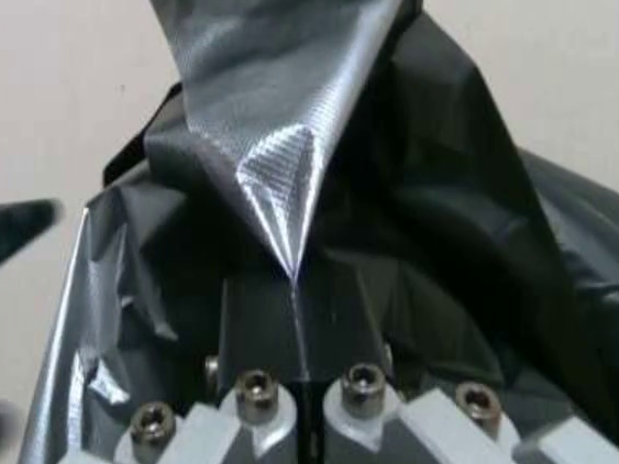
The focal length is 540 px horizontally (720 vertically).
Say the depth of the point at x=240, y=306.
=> Roughly 4.5 inches.
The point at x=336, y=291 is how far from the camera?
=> Roughly 4.6 inches.
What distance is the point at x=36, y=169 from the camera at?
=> Roughly 16.6 inches.
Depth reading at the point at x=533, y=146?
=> Roughly 11.3 inches.
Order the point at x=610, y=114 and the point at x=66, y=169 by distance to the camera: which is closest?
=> The point at x=610, y=114.
